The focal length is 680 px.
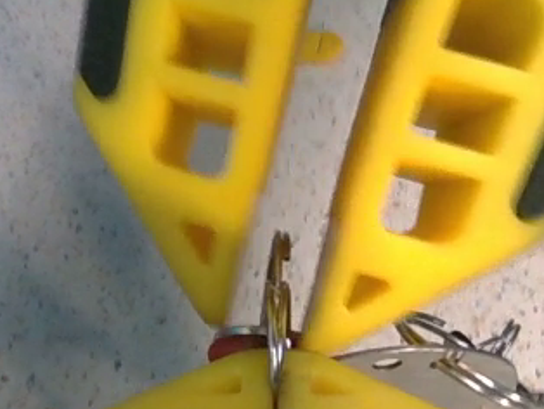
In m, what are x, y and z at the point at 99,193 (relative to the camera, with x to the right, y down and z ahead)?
(-0.083, -0.006, 0.324)

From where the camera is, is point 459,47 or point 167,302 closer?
point 459,47

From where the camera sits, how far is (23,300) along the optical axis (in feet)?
0.986

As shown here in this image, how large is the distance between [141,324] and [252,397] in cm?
21.5

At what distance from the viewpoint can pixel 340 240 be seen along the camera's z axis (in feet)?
0.287

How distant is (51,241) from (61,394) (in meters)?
0.072

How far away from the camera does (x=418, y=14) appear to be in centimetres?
7.7

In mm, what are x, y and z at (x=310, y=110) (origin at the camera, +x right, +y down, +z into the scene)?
(19, -47, 331)

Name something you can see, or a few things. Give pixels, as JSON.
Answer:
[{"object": "small ring", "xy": [278, 309]}]

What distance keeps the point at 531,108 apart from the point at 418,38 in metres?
0.016

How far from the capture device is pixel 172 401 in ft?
0.255

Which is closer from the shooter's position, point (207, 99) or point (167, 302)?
point (207, 99)

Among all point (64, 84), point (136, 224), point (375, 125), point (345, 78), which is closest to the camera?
point (375, 125)

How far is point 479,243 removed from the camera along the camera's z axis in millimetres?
86

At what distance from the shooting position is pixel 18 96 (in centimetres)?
36.9

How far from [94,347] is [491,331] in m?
0.158

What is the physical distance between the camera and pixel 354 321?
0.091 m

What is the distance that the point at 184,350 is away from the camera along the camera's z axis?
27.7cm
